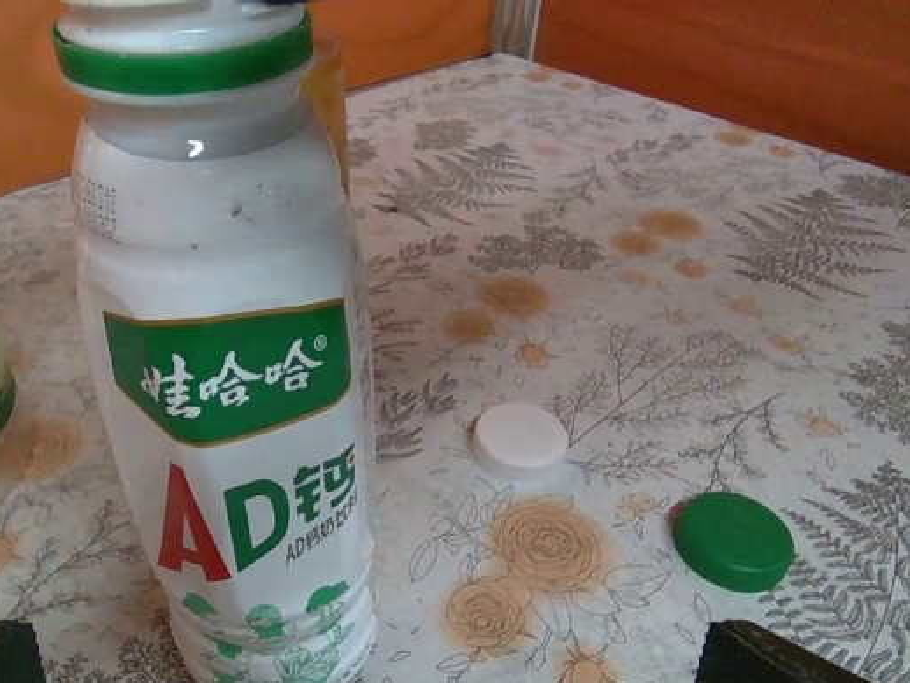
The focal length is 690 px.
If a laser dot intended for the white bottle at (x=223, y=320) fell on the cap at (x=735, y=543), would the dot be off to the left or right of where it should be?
Right.
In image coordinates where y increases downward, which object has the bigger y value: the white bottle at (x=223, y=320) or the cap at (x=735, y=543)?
The cap.
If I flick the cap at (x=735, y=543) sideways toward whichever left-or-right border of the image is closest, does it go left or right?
Right.
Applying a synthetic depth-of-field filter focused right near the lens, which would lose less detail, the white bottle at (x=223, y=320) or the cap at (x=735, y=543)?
The white bottle.
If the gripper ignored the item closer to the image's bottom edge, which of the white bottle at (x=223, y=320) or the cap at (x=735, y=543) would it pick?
The white bottle.
